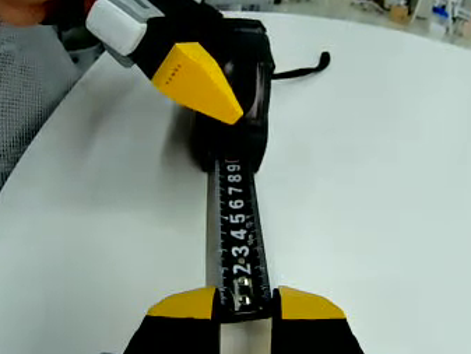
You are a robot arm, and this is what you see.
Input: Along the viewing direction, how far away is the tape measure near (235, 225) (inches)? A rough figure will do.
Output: ~6 inches
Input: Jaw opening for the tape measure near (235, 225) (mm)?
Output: ~25 millimeters
